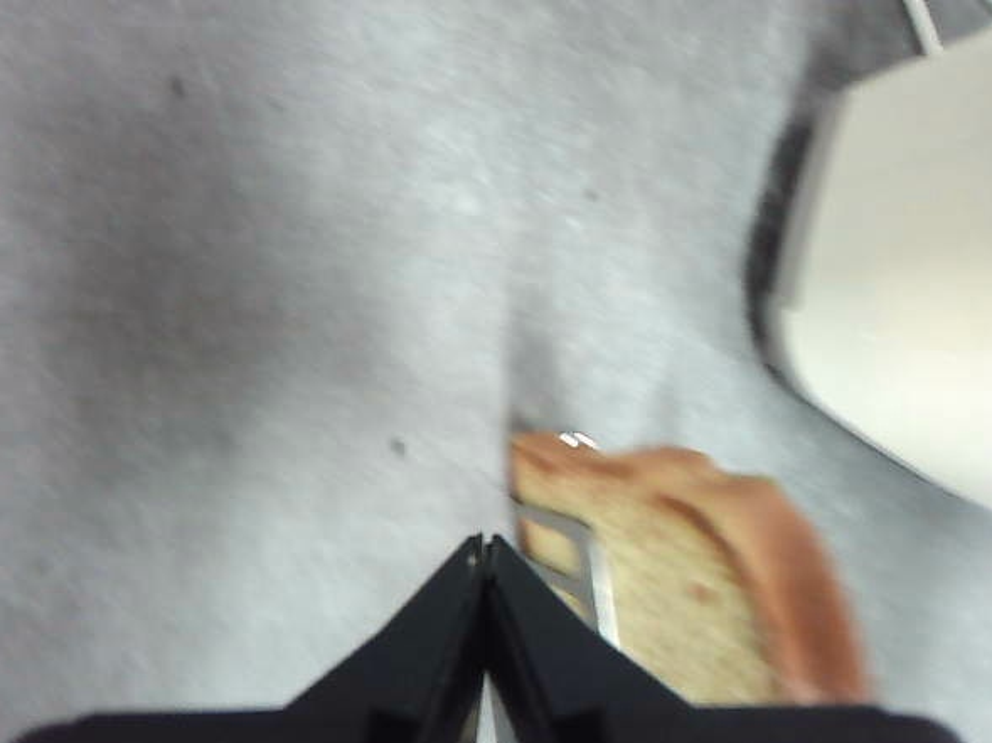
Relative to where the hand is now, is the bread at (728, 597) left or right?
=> Right, judging by the image.
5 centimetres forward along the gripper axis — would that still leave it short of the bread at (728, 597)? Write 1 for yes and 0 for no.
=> 0
